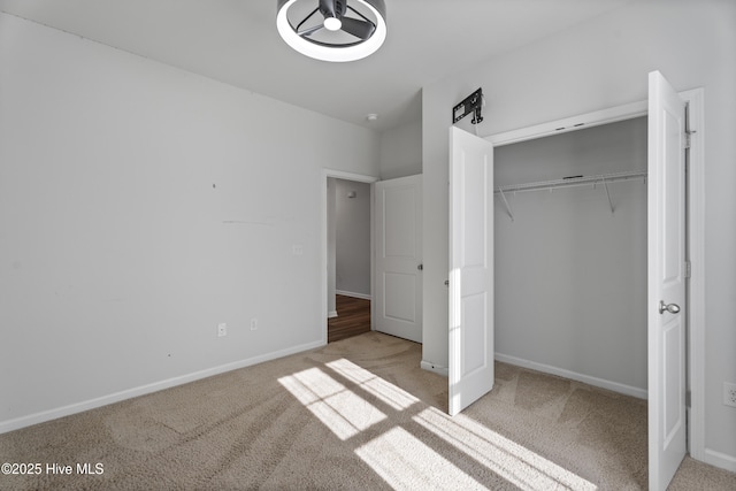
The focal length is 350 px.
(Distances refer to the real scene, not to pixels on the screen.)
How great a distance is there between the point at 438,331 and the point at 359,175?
2.26 meters

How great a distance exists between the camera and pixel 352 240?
25.2ft

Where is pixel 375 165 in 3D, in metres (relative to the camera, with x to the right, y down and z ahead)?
(0.10, -1.10, 4.73)

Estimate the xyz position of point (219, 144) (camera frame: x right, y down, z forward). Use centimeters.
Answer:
(-141, -96, 327)

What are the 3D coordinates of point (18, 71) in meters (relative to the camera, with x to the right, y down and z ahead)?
(-2.35, -1.17, 2.33)

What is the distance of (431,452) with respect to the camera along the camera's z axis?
2.03 m

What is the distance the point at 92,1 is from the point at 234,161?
1.45 m

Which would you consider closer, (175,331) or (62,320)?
(62,320)

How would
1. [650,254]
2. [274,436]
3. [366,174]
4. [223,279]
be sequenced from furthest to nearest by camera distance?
[366,174]
[223,279]
[274,436]
[650,254]

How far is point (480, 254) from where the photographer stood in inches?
106

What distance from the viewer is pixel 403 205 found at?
434cm

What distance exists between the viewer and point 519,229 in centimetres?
344

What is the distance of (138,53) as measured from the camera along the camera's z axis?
278 centimetres

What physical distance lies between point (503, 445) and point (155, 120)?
3535 mm

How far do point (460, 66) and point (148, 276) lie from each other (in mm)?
3168

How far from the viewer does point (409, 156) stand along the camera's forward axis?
4414 mm

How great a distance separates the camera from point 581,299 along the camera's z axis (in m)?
3.06

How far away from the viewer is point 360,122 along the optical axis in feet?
14.3

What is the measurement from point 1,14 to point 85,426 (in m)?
2.80

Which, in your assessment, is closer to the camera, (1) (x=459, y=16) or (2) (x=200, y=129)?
(1) (x=459, y=16)

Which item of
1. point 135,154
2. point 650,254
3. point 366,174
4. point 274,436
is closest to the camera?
point 650,254

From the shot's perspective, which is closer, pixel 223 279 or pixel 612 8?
pixel 612 8

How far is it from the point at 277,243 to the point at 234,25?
199 cm
